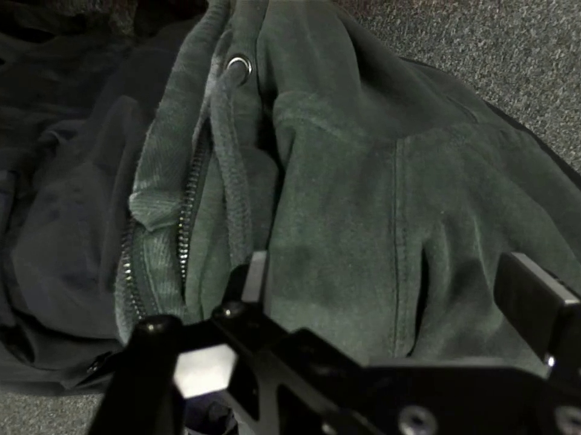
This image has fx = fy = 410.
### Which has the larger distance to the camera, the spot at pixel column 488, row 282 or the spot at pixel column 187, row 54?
The spot at pixel column 187, row 54.

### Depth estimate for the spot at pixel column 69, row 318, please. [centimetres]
About 18.1cm.

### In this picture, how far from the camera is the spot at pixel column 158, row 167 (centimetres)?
About 16.8cm.

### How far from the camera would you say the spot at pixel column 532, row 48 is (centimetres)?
About 82.1cm.

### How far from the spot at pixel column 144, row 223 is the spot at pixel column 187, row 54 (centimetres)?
About 9.8cm.

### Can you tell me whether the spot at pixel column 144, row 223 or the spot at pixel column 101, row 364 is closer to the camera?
The spot at pixel column 144, row 223.

